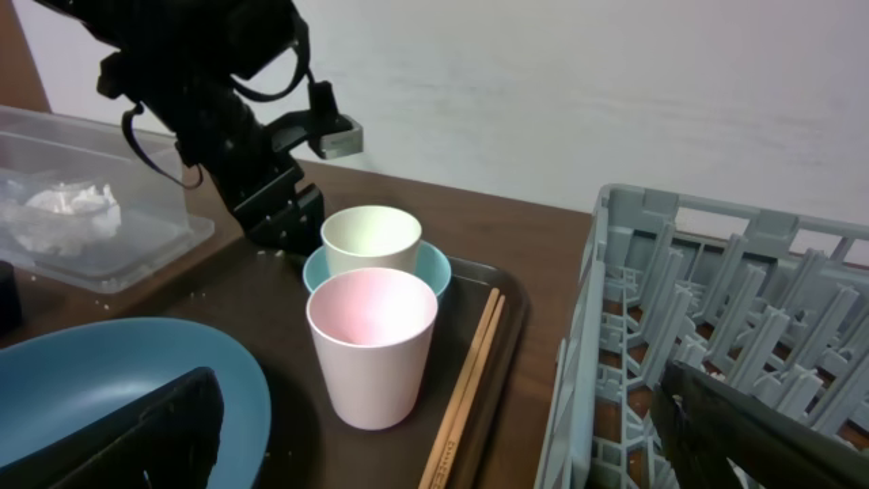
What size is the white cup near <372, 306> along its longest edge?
9.9 cm
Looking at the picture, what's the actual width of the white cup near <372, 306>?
6.4 cm
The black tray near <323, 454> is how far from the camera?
26.5 cm
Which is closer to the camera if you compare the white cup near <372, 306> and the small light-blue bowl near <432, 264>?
the white cup
